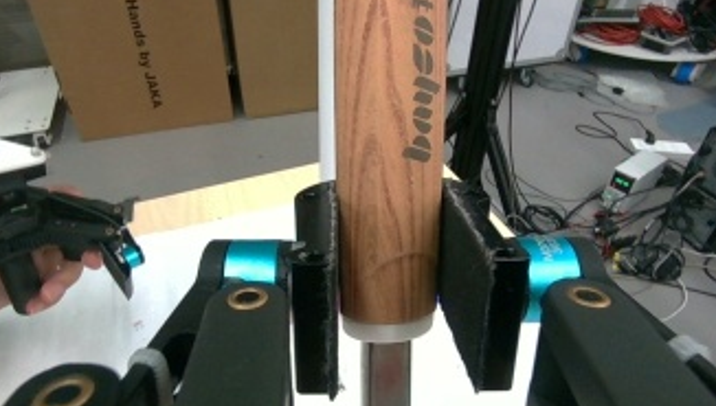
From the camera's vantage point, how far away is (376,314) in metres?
0.094

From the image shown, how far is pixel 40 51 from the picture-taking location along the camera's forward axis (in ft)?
7.675

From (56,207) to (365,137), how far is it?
346mm

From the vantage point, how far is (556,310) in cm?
6.6

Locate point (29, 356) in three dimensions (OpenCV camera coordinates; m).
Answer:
(-0.301, 0.141, 0.422)

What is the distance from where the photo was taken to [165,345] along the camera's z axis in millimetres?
65

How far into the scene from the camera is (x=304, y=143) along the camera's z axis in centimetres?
194.3

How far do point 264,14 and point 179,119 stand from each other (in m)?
0.571

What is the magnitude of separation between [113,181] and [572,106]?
197.0 centimetres

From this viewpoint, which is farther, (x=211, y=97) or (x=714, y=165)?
(x=211, y=97)

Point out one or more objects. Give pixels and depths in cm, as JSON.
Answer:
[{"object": "handle", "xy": [389, 128], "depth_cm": 8.9}]

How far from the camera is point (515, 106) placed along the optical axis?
2206 millimetres

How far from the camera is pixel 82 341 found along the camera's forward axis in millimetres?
436

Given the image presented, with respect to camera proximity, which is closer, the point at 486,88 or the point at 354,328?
the point at 354,328

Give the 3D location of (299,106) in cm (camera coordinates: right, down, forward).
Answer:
(-26.1, -43.2, 212.9)

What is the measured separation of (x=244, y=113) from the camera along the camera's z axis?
2.134m

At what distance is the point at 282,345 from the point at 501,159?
4.882 ft

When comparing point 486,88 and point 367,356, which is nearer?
point 367,356
